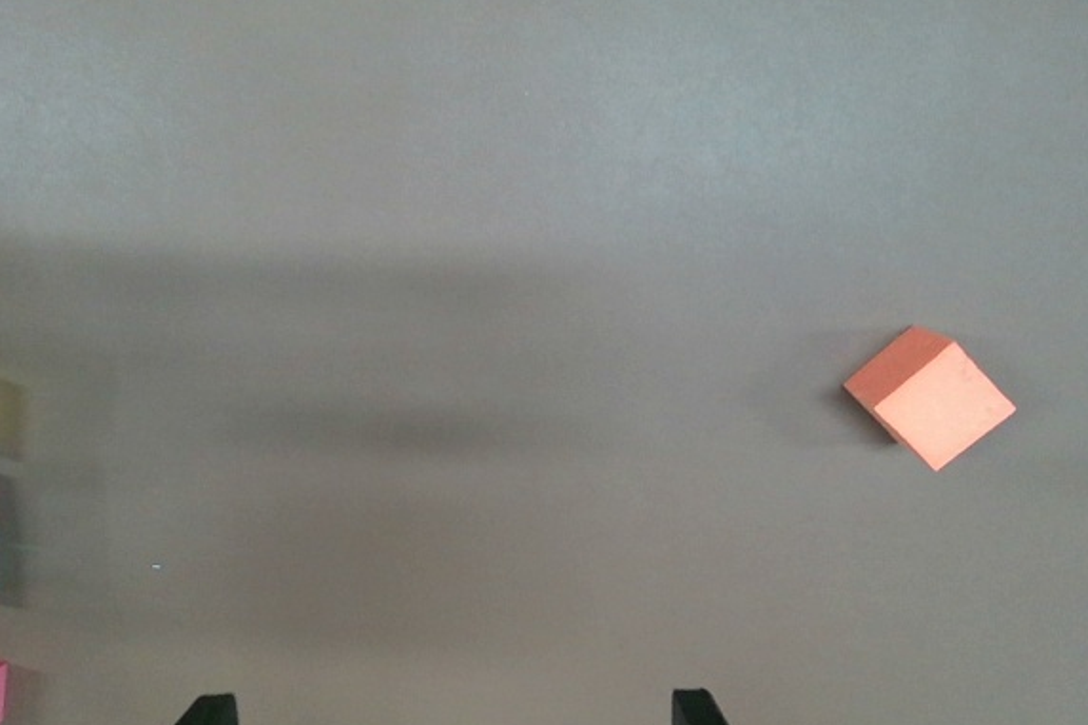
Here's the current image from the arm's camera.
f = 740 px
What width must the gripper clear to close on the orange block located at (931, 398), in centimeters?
Somewhere near 8.2 centimeters.
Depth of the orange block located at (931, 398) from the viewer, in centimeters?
Its depth is about 45.5 centimeters.
